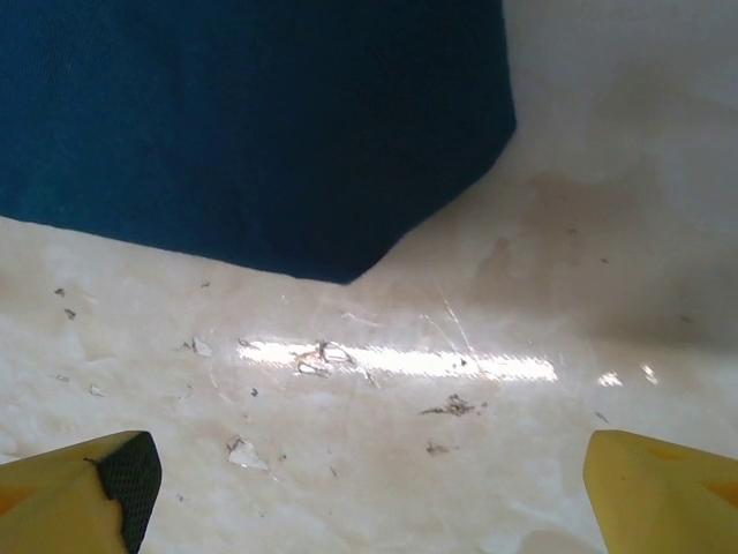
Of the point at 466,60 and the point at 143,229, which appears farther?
the point at 143,229

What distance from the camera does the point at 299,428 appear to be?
152mm

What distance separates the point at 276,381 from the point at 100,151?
0.088m

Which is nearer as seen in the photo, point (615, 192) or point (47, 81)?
point (615, 192)

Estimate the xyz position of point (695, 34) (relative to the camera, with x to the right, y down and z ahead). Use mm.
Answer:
(68, -52, 94)

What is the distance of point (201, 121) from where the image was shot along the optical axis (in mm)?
123

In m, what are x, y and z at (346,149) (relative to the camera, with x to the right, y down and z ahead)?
(-0.006, -0.034, 0.117)

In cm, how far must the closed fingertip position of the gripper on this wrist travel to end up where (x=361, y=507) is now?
7.5

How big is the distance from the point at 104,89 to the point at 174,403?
105 millimetres

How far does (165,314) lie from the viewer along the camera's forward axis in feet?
0.498

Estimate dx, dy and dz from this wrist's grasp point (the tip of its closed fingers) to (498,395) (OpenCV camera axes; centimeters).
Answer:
(3.7, -0.3, 3.7)

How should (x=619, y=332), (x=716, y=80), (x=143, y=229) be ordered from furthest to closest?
(x=143, y=229) > (x=619, y=332) > (x=716, y=80)

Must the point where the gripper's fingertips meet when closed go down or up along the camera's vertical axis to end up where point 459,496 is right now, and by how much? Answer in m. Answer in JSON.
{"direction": "down", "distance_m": 0.033}

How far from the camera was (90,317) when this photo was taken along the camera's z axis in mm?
161

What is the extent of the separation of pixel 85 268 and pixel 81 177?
1.31 inches

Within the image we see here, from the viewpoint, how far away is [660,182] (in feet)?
0.339

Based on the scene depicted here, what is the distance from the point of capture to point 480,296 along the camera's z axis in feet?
0.401

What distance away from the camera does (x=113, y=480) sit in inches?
3.12

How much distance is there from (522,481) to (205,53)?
150 millimetres

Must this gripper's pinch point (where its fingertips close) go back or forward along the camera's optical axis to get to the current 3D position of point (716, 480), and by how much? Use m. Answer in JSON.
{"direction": "back", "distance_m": 0.024}

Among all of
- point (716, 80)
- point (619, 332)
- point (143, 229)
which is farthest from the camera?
point (143, 229)

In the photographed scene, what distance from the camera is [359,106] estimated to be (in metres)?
0.112

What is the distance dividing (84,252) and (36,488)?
104 mm

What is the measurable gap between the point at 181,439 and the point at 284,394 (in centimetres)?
5.1

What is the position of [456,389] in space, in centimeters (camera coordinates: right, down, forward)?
(2.5, 3.1, 13.3)

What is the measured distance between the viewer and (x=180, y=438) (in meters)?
0.168

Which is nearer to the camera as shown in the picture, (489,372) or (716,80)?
(716,80)
